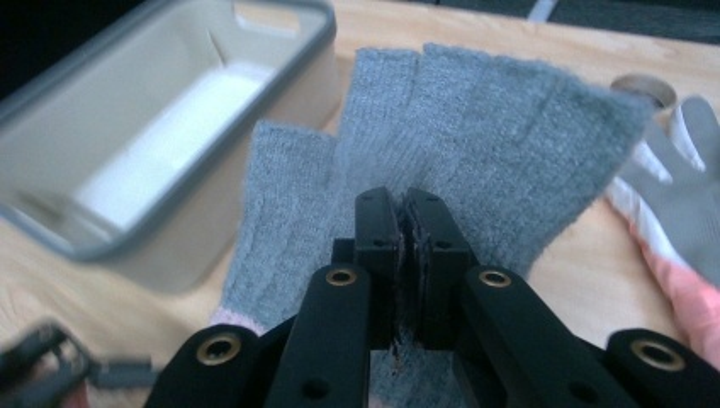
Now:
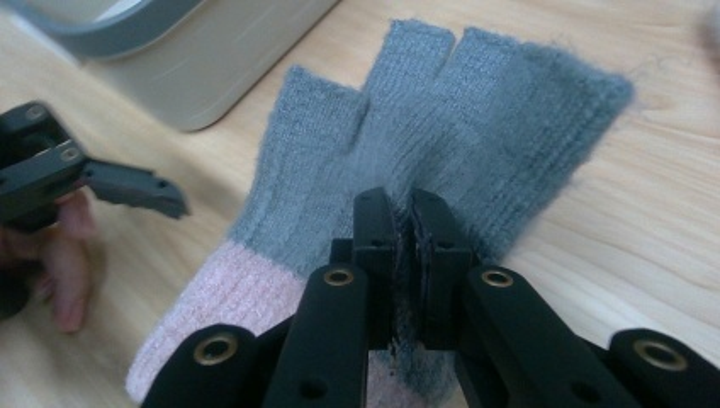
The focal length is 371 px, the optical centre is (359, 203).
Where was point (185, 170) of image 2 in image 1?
[174, 335]
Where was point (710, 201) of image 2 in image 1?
[619, 317]
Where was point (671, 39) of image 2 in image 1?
hidden
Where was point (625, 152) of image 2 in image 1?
[549, 278]
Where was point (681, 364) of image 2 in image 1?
on the gripper
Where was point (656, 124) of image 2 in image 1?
[568, 251]
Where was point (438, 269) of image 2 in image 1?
on the gripper
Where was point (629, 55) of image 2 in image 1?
hidden
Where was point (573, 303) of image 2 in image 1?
out of view
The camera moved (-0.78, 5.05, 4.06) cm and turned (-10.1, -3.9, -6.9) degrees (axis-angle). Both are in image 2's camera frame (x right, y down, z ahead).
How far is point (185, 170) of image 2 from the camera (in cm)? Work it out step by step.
In image 1: (174, 335)
Lens distortion: small
Corrected for the turn = (174, 335) rotated by (10.1, 3.9, 6.9) degrees = (201, 243)
Parallax in y = 243 - 170 = 73 px
Pixels from centre = 243 - 203 = 40 px
Depth = (focal length × move down - pixels from centre × move ahead) / parallax = (371 × 5.05 - 40 × 4.06) / 73 = (1873.55 - 162.4) / 73 = 1711.15 / 73 = 23.4 cm
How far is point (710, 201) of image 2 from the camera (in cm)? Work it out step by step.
In image 1: (619, 317)
Lens distortion: small
Corrected for the turn = (619, 317) rotated by (10.1, 3.9, 6.9) degrees = (633, 284)
Parallax in y = 284 - 201 = 83 px
Pixels from centre = 284 - 203 = 81 px
Depth = (focal length × move down - pixels from centre × move ahead) / parallax = (371 × 5.05 - 81 × 4.06) / 83 = (1873.55 - 328.86) / 83 = 1544.69 / 83 = 18.6 cm
